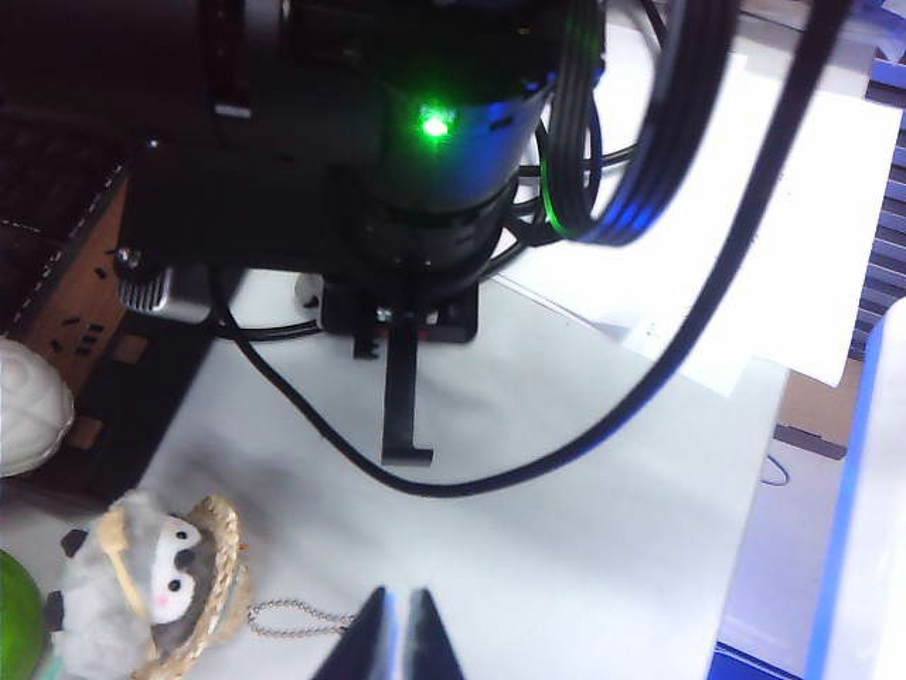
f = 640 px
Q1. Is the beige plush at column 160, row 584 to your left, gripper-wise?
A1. yes

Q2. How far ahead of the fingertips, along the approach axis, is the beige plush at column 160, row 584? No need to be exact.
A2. 9 centimeters

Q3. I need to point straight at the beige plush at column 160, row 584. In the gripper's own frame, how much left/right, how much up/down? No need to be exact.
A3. left 10 centimeters; down 11 centimeters

